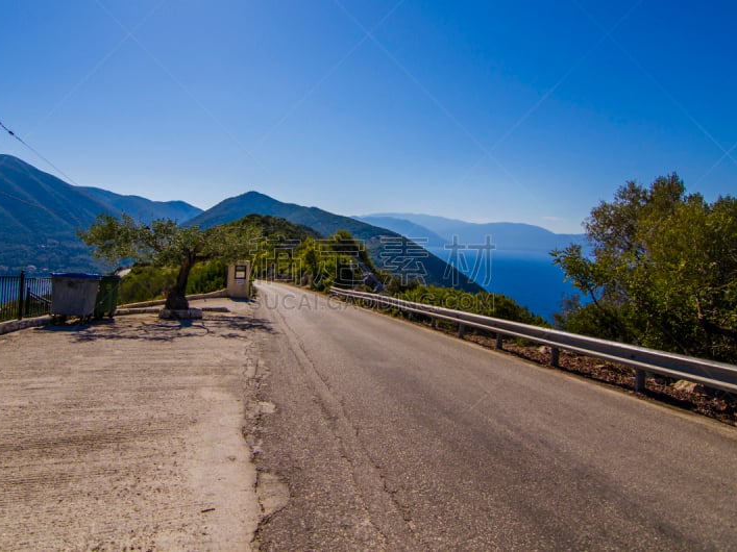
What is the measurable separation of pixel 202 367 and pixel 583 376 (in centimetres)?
660

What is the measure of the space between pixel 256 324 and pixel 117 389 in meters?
8.33

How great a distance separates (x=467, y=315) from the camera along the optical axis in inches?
465

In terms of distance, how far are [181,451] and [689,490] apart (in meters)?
4.23

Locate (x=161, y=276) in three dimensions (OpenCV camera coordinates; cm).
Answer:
(-1265, 4, 2676)

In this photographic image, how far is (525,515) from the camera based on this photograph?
9.69ft

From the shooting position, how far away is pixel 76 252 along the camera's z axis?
71.8 m

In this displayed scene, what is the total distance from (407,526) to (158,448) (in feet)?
8.05

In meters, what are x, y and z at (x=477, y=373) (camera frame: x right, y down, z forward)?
(1.90, 1.69, 7.57)

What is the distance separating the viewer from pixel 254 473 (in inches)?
138

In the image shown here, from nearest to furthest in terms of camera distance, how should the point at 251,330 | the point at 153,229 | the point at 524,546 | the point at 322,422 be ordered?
the point at 524,546 < the point at 322,422 < the point at 251,330 < the point at 153,229

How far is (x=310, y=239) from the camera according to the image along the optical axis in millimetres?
48102

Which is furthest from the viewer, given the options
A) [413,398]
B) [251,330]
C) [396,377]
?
[251,330]

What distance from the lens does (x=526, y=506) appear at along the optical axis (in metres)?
3.07

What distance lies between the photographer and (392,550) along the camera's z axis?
8.26ft

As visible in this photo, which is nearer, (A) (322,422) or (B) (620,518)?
(B) (620,518)

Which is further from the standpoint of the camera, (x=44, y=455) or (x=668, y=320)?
(x=668, y=320)

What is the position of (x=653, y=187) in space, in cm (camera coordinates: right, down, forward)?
(1698, -525, 2603)

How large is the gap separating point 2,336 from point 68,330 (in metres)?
1.59

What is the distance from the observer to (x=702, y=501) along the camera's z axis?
3256 mm

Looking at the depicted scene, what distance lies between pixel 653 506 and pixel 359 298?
70.9ft

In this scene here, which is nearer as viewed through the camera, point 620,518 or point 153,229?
point 620,518

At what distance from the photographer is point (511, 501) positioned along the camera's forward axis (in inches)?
123
